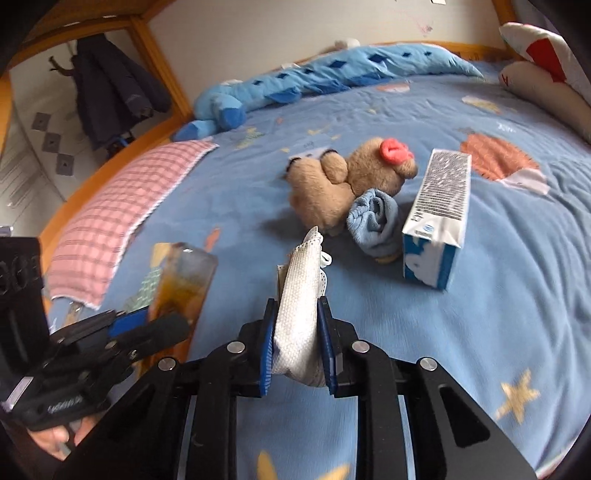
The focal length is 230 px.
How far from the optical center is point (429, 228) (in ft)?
0.381

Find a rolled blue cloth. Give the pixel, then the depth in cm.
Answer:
(375,221), 16.1 cm

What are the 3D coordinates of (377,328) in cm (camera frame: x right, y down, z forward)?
(5.7, 5.6, 14.3)

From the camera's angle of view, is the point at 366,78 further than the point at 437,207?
Yes

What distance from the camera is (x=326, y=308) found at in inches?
4.14

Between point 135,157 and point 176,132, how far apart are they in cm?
26.4

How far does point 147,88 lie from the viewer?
2.414 ft

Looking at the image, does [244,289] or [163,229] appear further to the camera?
[163,229]

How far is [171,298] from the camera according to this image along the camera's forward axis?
0.117 meters

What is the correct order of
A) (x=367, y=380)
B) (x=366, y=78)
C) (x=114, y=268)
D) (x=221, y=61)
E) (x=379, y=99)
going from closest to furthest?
1. (x=367, y=380)
2. (x=114, y=268)
3. (x=379, y=99)
4. (x=366, y=78)
5. (x=221, y=61)

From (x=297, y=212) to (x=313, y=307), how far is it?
134 mm

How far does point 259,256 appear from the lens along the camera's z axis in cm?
24.0

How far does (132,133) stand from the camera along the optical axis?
99.6cm

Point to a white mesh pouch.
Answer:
[301, 295]

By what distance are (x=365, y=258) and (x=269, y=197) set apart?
18.4 centimetres

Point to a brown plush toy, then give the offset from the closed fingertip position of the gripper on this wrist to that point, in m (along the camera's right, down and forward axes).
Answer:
(347, 184), offset (0.045, -0.091, 0.058)

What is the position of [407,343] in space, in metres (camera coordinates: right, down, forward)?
(0.075, 0.063, 0.127)

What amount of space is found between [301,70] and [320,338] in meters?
1.073

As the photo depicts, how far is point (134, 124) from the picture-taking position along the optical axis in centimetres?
78.8

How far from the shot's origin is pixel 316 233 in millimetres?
134
